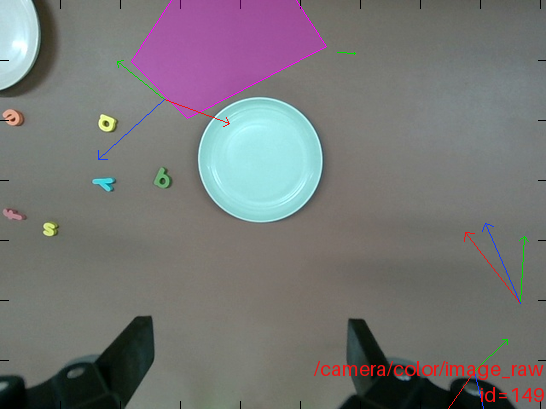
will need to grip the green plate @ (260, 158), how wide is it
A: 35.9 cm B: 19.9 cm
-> B
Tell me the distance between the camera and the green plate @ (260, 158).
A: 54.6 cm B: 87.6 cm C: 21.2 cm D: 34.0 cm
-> A
